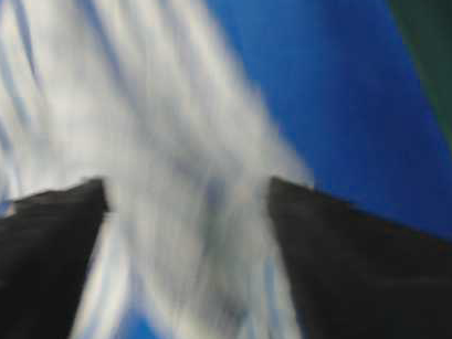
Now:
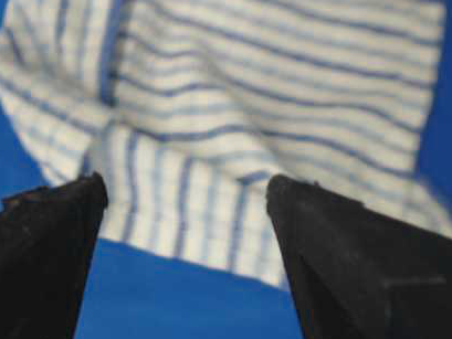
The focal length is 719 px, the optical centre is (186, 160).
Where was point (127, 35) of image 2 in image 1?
hidden
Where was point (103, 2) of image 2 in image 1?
hidden
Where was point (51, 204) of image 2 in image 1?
on the gripper
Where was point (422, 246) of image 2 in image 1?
on the gripper
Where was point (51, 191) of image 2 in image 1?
on the gripper
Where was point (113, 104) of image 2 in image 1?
hidden
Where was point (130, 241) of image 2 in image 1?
out of view
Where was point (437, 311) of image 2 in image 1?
on the gripper
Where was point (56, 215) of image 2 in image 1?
on the gripper
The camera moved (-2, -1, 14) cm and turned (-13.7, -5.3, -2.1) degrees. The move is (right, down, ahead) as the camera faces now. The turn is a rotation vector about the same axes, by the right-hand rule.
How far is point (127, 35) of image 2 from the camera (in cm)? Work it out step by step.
Match in image 1: hidden, so can't triangulate
Depth by eye ~ 38.3 cm
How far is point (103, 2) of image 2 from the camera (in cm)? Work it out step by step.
Match in image 1: hidden, so can't triangulate
Depth by eye ~ 38.3 cm
